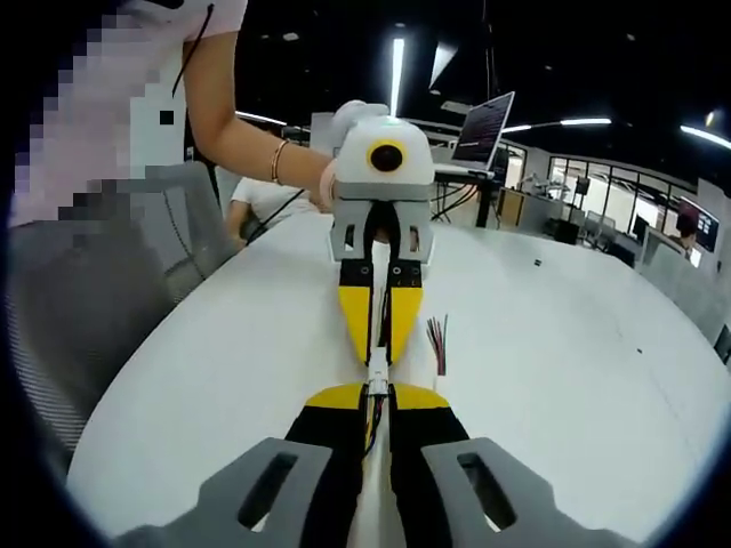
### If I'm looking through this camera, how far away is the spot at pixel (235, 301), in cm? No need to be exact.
23 cm or so.

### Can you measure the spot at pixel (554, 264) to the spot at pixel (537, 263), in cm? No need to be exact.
The distance is about 7 cm.

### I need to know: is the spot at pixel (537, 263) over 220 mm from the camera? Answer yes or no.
Yes

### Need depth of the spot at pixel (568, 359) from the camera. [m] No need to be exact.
It's about 0.17 m away.

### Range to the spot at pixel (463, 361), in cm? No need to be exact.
About 18 cm.

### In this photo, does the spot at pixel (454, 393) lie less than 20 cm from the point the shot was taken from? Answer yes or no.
Yes

